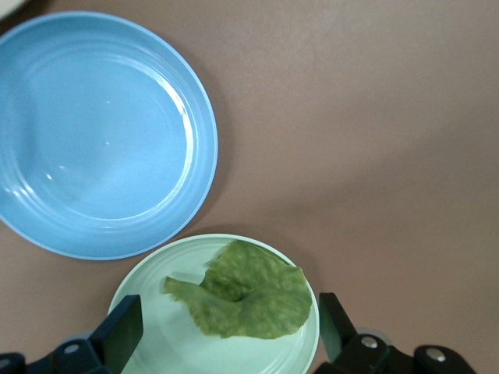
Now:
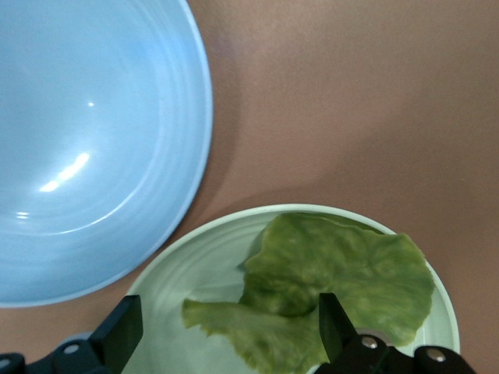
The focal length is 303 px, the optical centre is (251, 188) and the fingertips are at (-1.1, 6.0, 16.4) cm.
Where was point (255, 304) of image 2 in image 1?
[208, 289]
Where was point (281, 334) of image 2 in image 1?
[219, 309]
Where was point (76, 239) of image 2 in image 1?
[109, 225]
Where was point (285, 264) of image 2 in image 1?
[232, 269]
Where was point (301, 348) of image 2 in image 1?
[228, 320]
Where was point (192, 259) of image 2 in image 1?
[178, 253]
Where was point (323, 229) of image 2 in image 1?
[258, 254]
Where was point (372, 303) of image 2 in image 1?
[277, 305]
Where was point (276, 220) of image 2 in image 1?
[233, 242]
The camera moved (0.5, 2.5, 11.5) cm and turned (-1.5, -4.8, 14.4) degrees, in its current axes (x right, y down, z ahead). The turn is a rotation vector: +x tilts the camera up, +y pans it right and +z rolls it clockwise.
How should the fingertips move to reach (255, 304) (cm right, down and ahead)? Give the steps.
Same point in image 1: (208, 289)
Lens distortion: small
Corrected for the turn = (208, 289) rotated by (1.5, 4.8, -14.4) degrees = (259, 284)
Disparity in y = 284 - 304 = -20 px
Pixels from centre = 284 - 188 = 96 px
Depth = (focal length × move down - pixels from centre × move ahead) / disparity = (303 × 2.5 - 96 × 11.5) / (-20) = (757.5 - 1104) / (-20) = -346.5 / (-20) = 17.3 cm
Right of the camera = (x - centre x) × depth / focal length = (255 - 251) × 17.3 / 303 = 0.2 cm
Down from the camera = (y - centre y) × depth / focal length = (304 - 188) × 17.3 / 303 = 6.6 cm
Offset = (right, down, depth) - fingertips = (0.2, 6.6, 17.3) - (-1.1, 6.0, 16.4) = (1.3, 0.6, 0.9) cm
Between the fingers? maybe
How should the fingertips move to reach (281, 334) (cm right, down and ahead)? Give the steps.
Same point in image 1: (219, 309)
Lens distortion: small
Corrected for the turn = (219, 309) rotated by (1.5, 4.8, -14.4) degrees = (274, 301)
Disparity in y = 301 - 334 = -33 px
Pixels from centre = 301 - 188 = 113 px
Depth = (focal length × move down - pixels from centre × move ahead) / disparity = (303 × 2.5 - 113 × 11.5) / (-33) = (757.5 - 1299.5) / (-33) = -542 / (-33) = 16.4 cm
Right of the camera = (x - centre x) × depth / focal length = (281 - 251) × 16.4 / 303 = 1.6 cm
Down from the camera = (y - centre y) × depth / focal length = (334 - 188) × 16.4 / 303 = 7.9 cm
Offset = (right, down, depth) - fingertips = (1.6, 7.9, 16.4) - (-1.1, 6.0, 16.4) = (2.7, 1.9, 0.0) cm
Between the fingers? no
